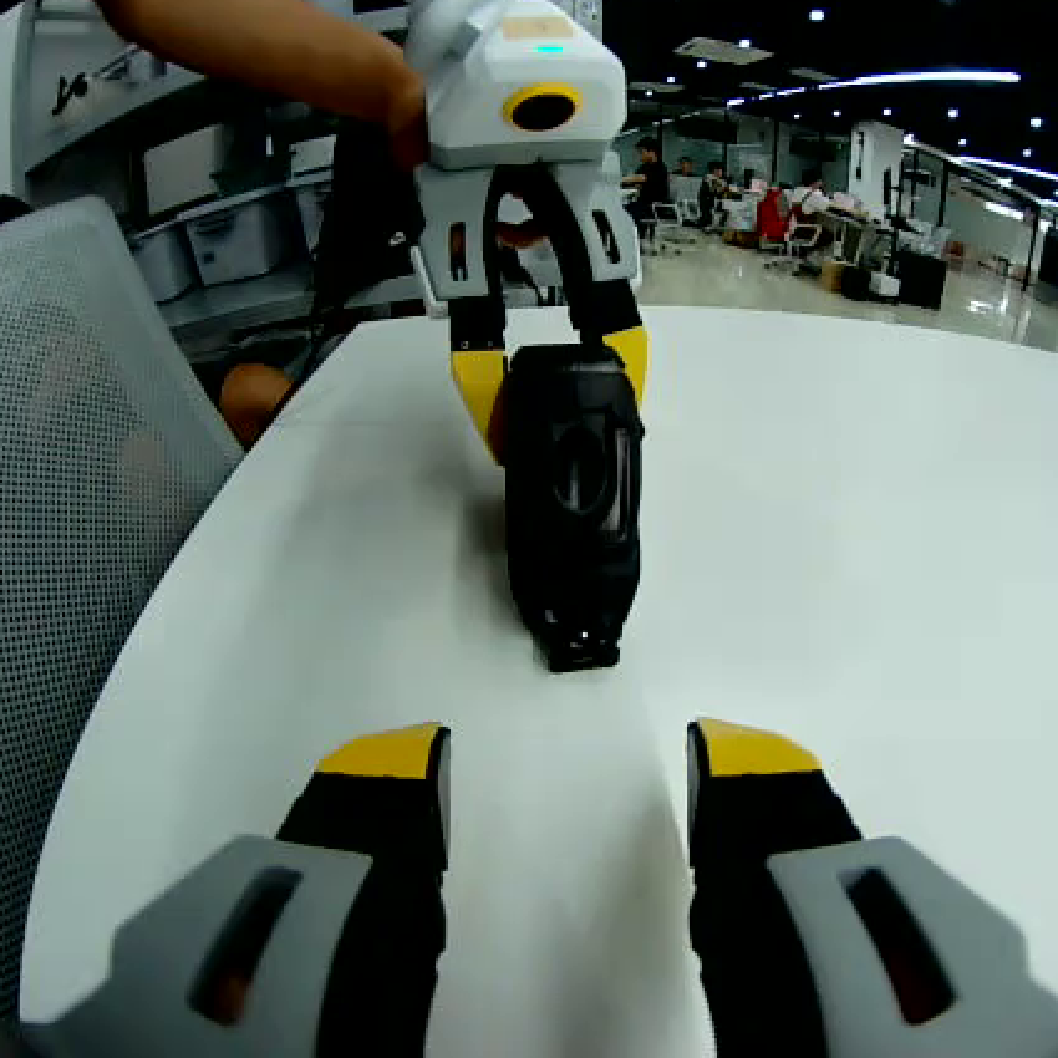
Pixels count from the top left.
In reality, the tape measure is 0.044 m wide.
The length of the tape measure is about 0.105 m.
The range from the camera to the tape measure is 0.163 m.
